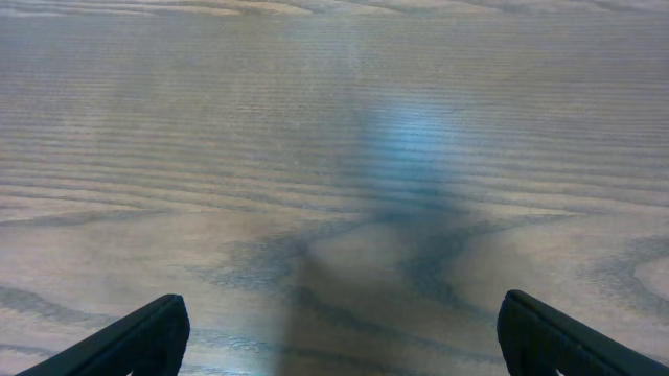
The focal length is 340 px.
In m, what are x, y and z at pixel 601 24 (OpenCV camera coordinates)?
(0.212, -0.132, 0.270)

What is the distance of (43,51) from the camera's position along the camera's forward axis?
27.7 centimetres

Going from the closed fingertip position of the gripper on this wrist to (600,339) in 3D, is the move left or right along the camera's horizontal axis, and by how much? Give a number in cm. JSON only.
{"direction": "right", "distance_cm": 5.2}

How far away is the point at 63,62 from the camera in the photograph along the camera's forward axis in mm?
272

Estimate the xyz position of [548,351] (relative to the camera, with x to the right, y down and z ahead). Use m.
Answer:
(0.047, 0.036, 0.074)

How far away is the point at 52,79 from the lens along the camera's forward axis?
26.4cm

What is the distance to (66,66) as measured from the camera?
0.885 feet

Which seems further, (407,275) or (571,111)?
(571,111)

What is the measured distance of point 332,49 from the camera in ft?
0.879

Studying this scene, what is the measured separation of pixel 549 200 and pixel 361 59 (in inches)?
6.49

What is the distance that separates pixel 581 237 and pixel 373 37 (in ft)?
0.667

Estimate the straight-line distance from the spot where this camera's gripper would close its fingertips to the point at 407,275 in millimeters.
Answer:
107

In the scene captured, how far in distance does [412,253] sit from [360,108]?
0.357 ft

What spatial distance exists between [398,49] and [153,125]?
19.3 cm

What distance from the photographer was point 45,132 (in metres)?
0.243

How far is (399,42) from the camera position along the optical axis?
269 mm

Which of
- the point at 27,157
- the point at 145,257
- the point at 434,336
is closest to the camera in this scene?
the point at 434,336

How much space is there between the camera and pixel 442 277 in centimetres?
19.2

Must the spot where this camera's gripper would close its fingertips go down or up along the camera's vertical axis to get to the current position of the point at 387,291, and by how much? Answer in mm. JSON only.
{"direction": "down", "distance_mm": 24}

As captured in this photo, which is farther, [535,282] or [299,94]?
[299,94]

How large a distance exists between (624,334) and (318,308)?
0.530 ft

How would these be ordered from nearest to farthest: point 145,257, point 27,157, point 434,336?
point 434,336 < point 145,257 < point 27,157

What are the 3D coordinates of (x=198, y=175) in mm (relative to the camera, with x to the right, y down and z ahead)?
(-92, -8, 224)

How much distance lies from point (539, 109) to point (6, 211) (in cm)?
36.4

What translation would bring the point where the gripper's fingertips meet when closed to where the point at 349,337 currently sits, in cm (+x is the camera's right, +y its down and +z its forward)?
(0.8, 4.6, 8.5)

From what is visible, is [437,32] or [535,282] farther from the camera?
[437,32]

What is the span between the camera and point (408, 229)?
204mm
